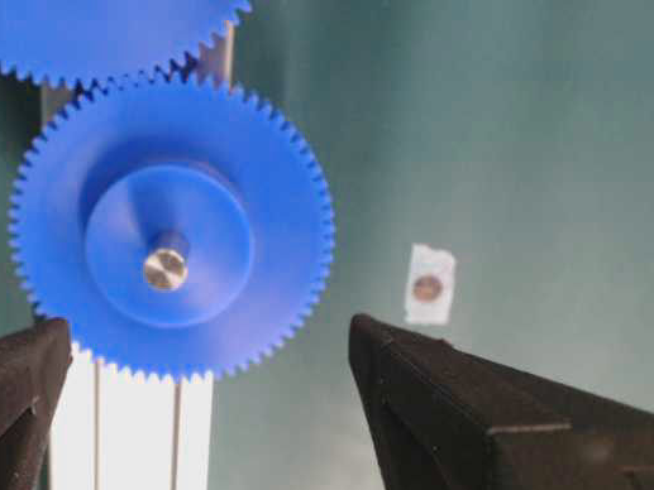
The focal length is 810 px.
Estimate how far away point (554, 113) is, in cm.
29.1
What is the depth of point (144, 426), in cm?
31.2
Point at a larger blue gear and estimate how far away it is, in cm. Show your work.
Location: (143, 161)
Endpoints: (15, 193), (331, 258)
Apparent span = sqrt((331 - 15)^2 + (258 - 193)^2) = 323 px
Physical span ≈ 10.1 cm
Distance = focal length * physical span / apparent span = 810 * 10.1 / 323 = 25.3 cm
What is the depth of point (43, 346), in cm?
14.6
